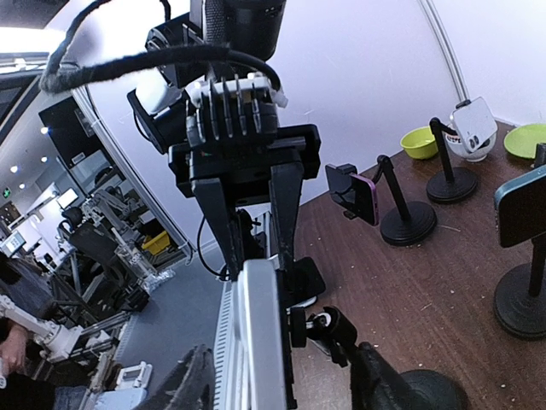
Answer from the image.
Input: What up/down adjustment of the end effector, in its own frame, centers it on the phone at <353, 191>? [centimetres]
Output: Go 7.0 cm down.
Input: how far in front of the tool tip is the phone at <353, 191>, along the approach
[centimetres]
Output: 34.0 cm from the fingertips.
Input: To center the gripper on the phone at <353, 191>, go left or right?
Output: That's right.
